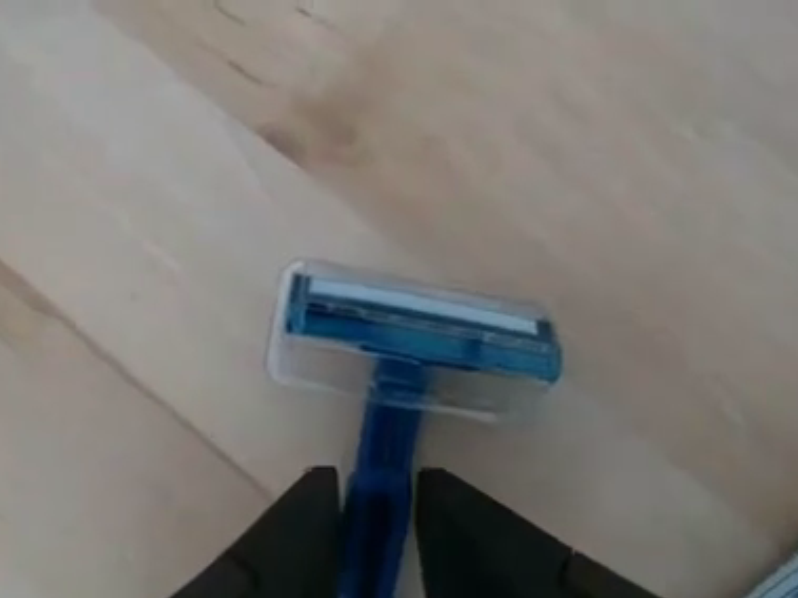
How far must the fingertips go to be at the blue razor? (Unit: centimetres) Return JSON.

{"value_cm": 2.9}

